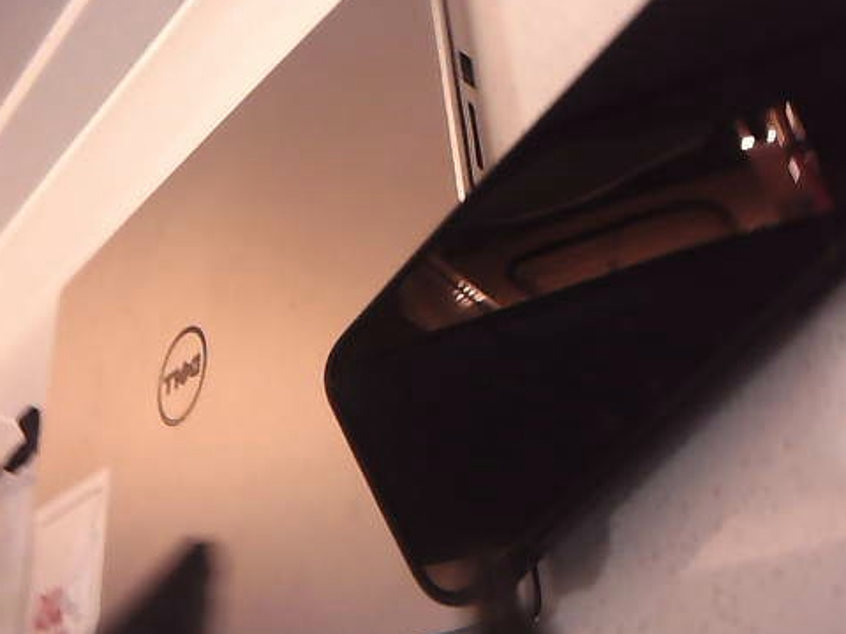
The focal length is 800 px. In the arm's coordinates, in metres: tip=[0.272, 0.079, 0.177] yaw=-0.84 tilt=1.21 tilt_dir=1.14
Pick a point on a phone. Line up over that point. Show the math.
Phone: pixel (607, 263)
Spot straight below the gripper: (755, 622)
Offset right in the picture ≈ -0.011 m
Offset up in the picture ≈ 0.073 m
Picture right, in the arm's axes = (cos(yaw), sin(yaw)) = (cos(-0.84), sin(-0.84)) = (0.667, -0.745)
Picture up, in the arm's axes = (-sin(yaw), cos(yaw)) = (0.745, 0.667)
Move = offset right × picture right + offset up × picture up = -0.011 × (0.667, -0.745) + 0.073 × (0.745, 0.667) = (0.047, 0.057) m
Goal = tip + move = (0.272, 0.079) + (0.047, 0.057) = (0.319, 0.136) m
Distance to move = √(0.047² + 0.057²) = 0.074 m
Lined up before the move (within 0.02 m)? 0.074 ≥ 0.02, so no
